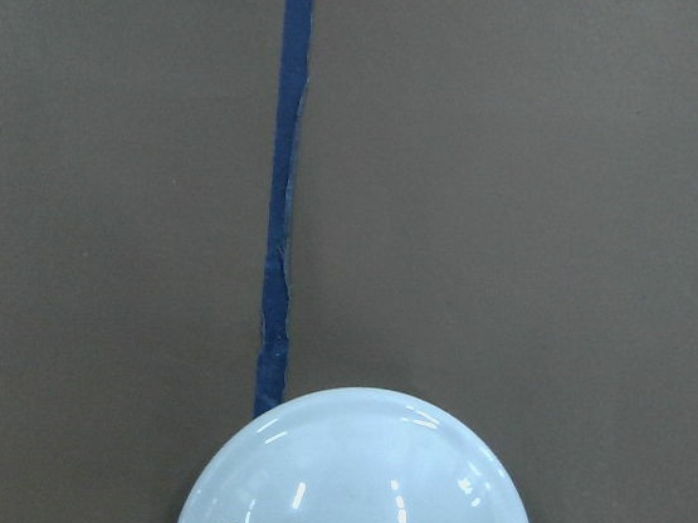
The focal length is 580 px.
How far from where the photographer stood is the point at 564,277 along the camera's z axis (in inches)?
7.62

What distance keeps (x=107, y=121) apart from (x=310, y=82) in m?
0.067

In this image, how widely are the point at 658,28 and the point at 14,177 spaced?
0.731 feet

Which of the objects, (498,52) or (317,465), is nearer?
(317,465)

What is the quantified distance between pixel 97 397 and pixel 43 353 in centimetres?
2.2

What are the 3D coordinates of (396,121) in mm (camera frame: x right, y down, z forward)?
(16, -47, 195)

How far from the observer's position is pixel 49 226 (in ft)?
0.615

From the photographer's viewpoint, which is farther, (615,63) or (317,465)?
(615,63)

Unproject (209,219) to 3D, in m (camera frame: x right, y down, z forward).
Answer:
(-0.045, -0.014, 0.190)

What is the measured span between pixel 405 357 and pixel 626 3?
147mm

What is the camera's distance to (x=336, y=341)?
0.188 metres

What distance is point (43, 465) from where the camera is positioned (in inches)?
7.19

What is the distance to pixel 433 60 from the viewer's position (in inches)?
7.78

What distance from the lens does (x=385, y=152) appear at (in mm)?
194

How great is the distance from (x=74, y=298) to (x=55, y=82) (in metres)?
0.070

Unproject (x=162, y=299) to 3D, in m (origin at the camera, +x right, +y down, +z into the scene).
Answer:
(-0.059, 0.012, 0.187)

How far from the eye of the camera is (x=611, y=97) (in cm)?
20.0

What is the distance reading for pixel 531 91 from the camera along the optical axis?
0.198 m

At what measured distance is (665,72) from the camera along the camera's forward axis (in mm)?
201

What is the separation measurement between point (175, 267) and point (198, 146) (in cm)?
4.0
